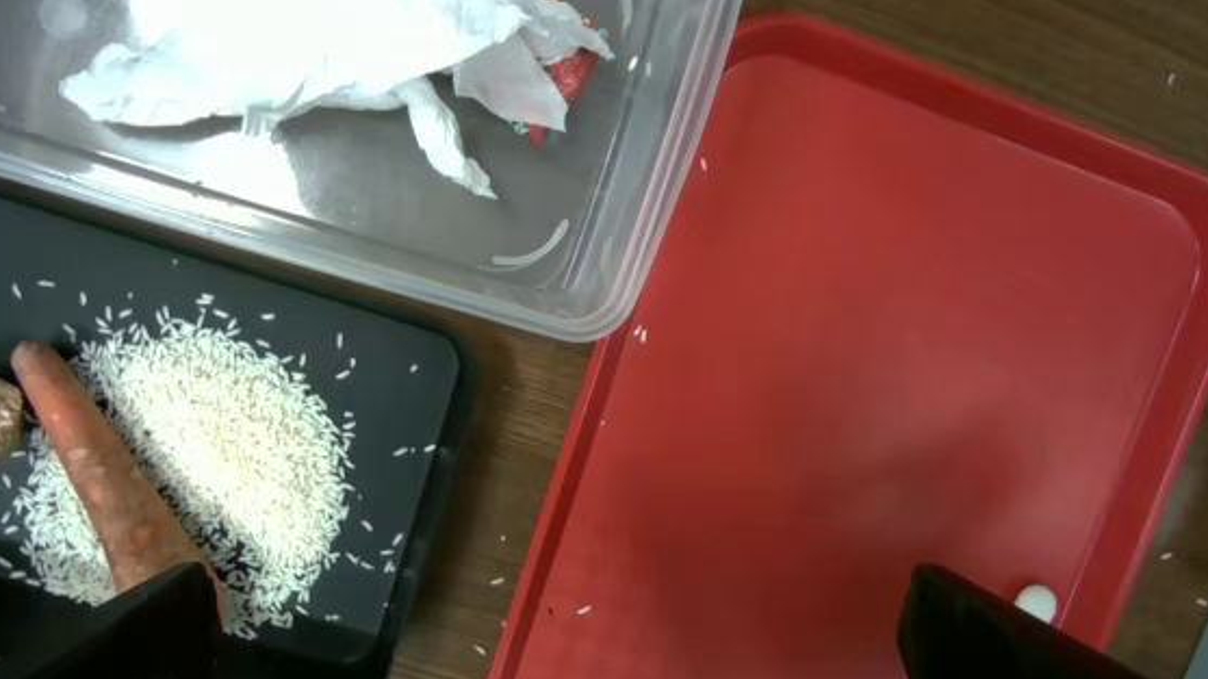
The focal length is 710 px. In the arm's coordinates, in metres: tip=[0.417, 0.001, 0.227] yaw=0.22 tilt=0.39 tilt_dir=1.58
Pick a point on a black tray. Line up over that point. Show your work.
Black tray: at (393, 395)
Where the gripper would land: (519, 383)
Offset right in the image ≈ -0.059 m
Offset up in the image ≈ -0.005 m
Image right, in the arm's axes = (cos(yaw), sin(yaw)) = (cos(0.22), sin(0.22)) = (0.976, 0.218)
Image up, in the arm's axes = (-sin(yaw), cos(yaw)) = (-0.218, 0.976)
Move = offset right * image right + offset up * image up = -0.059 * (0.976, 0.218) + (-0.005) * (-0.218, 0.976) = (-0.056, -0.018) m
Target = tip + move = (0.417, 0.001) + (-0.056, -0.018) = (0.361, -0.017) m
Distance to move = sqrt((-0.056)^2 + (-0.018)^2) = 0.059 m
Lined up already (within 0.02 m)? 0.059 >= 0.02, so no
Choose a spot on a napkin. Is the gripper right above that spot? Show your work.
Napkin: at (306, 48)
Where the gripper would land: (519, 383)
Offset right in the image ≈ -0.088 m
Offset up in the image ≈ 0.139 m
Image right, in the arm's axes = (cos(yaw), sin(yaw)) = (cos(0.22), sin(0.22)) = (0.976, 0.218)
Image up, in the arm's axes = (-sin(yaw), cos(yaw)) = (-0.218, 0.976)
Move = offset right * image right + offset up * image up = -0.088 * (0.976, 0.218) + 0.139 * (-0.218, 0.976) = (-0.116, 0.116) m
Target = tip + move = (0.417, 0.001) + (-0.116, 0.116) = (0.301, 0.117) m
Distance to move = sqrt((-0.116)^2 + 0.116^2) = 0.164 m
Lined up (within 0.02 m)? 0.164 >= 0.02, so no
